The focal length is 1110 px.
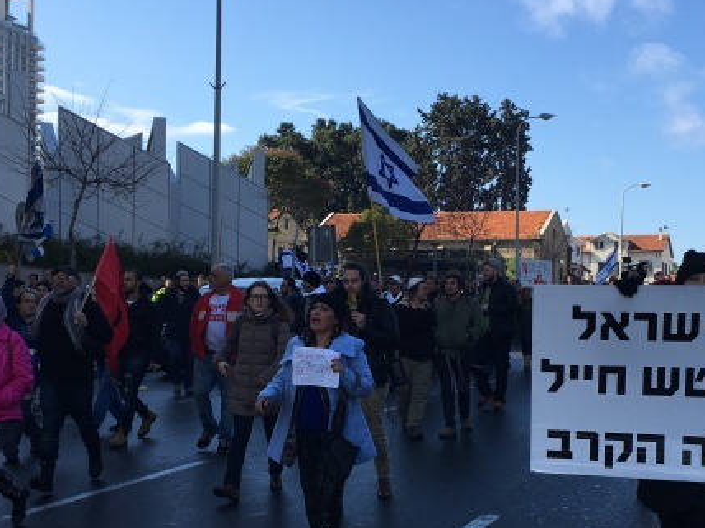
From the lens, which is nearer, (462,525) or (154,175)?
(462,525)

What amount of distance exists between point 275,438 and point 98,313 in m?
2.80

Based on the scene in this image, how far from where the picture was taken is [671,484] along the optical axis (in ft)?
15.5

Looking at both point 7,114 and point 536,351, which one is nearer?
point 536,351

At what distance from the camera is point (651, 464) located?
15.8 ft

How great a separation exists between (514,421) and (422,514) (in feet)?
18.7

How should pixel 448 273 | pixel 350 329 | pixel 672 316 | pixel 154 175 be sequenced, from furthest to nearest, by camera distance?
pixel 154 175 → pixel 448 273 → pixel 350 329 → pixel 672 316

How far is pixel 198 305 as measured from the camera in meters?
11.2

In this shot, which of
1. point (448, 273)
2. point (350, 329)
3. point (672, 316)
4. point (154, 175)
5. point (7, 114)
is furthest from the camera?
point (154, 175)

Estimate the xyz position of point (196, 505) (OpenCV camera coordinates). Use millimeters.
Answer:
(-1166, 1812, 8211)

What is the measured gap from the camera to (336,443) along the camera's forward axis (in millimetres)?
6316

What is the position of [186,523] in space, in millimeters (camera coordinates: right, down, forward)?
(-1147, 1801, 7588)

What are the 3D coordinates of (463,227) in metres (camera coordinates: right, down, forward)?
(8.02, -2.59, 79.73)

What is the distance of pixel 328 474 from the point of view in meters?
6.27

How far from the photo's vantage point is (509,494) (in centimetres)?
858

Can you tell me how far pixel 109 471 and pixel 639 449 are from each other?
607cm

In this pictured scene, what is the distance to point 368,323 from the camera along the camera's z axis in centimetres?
881

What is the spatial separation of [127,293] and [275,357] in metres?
3.91

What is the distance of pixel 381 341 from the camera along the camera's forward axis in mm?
8820

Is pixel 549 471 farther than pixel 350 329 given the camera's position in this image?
No

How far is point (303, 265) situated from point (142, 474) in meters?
18.4

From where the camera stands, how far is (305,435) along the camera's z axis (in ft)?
20.9

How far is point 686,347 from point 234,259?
4158cm
